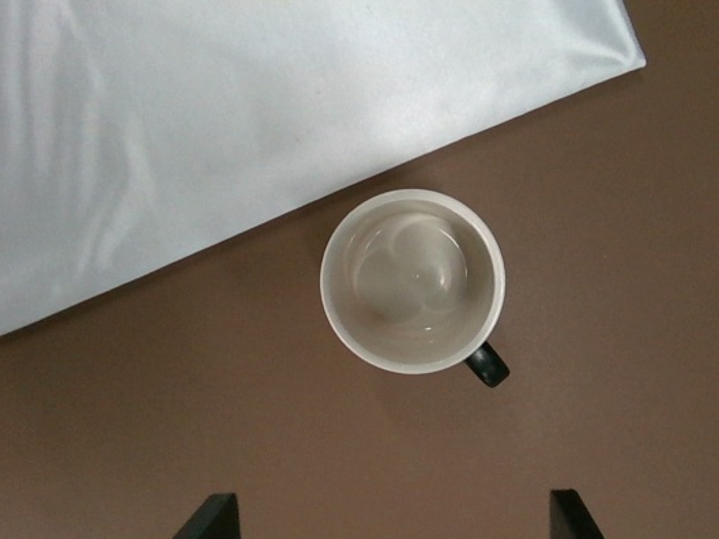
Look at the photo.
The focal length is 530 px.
**Name the horizontal side of the small black handle, as seen in the picture, where the gripper is.**
left

**After a forward step of 10 cm, would the gripper's fingertips sit beyond the small black handle? Return a boolean.**
false

**From the cup near (414, 278), in which camera directions and by how much does the small black handle near (484, 362) lie? Left/right, up/down, forward/back please. Give it in cm.**
right by 4.1, then down by 5.0, then back by 6.3

